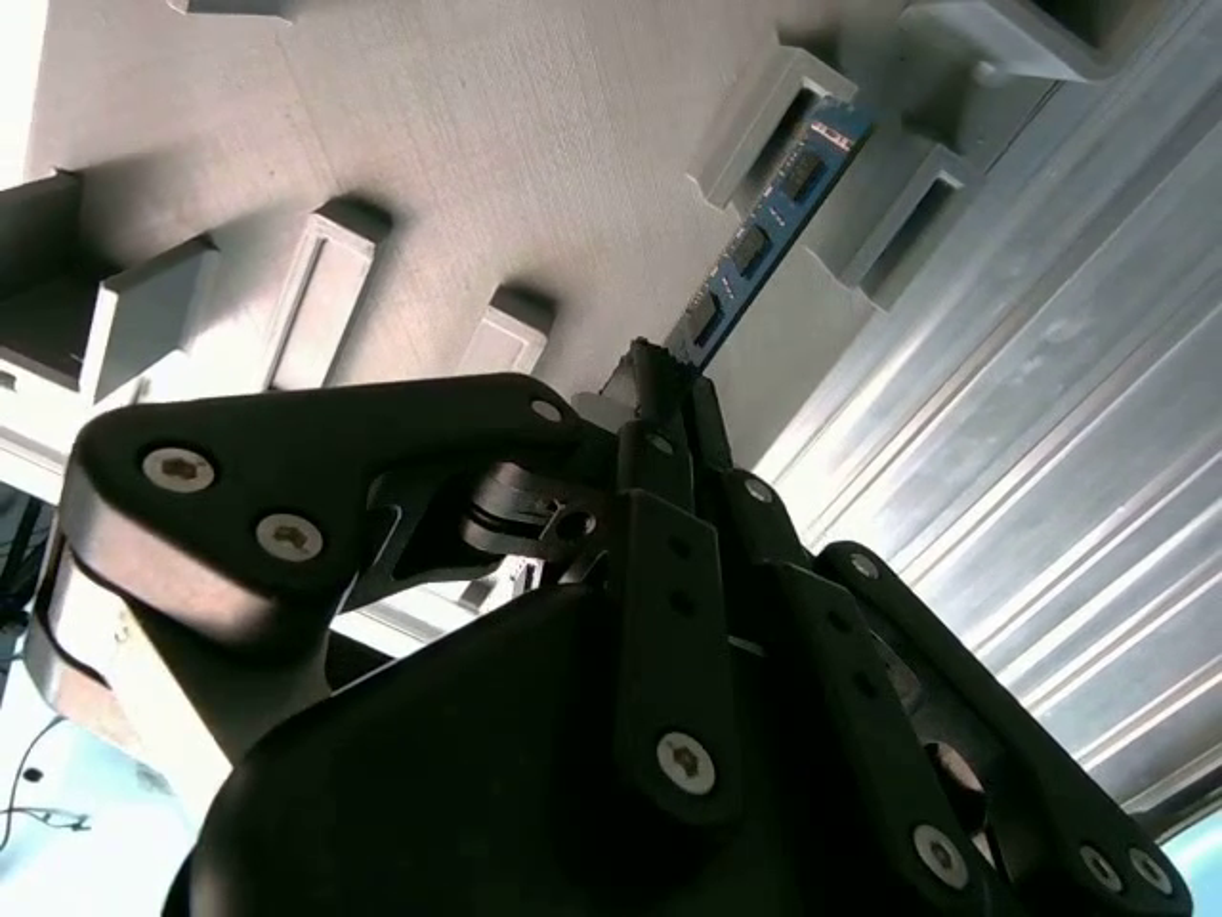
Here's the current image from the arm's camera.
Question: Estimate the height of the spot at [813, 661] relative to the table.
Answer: Its height is 13.2 cm.

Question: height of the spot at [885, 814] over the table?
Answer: Its height is 15.2 cm.

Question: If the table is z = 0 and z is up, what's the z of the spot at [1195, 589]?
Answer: Its height is 0.0 cm.

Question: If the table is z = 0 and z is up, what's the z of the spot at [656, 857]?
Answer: Its height is 15.8 cm.

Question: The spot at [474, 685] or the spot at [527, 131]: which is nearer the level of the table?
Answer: It's the spot at [527, 131].

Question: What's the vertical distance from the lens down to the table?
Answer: It's 19.6 cm up.

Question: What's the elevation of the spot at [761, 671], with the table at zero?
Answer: It's 12.8 cm up.

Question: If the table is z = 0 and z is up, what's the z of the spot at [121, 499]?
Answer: It's 13.7 cm up.

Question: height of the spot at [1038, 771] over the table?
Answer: It's 13.4 cm up.

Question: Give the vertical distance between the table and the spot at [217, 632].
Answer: It's 14.1 cm up.

